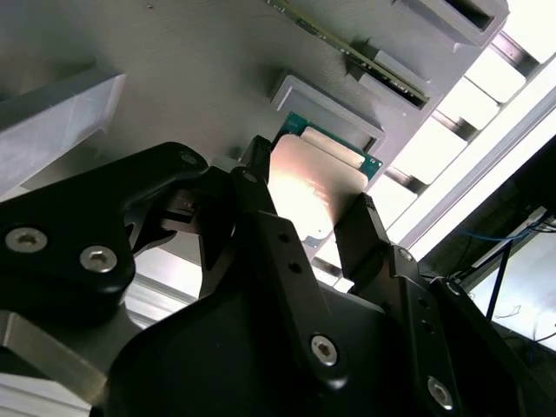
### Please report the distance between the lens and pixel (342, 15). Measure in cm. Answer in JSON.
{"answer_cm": 15}

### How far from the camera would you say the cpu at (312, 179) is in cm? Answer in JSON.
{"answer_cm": 15}

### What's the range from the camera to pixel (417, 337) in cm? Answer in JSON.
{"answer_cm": 8}

